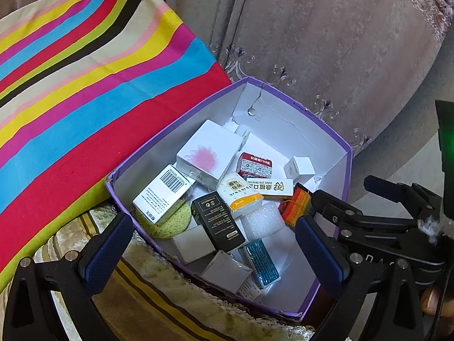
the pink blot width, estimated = 0.038 metres
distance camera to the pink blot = 0.266 metres
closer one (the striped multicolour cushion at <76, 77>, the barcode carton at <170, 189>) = the barcode carton
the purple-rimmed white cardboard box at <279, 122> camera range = 0.370 metres
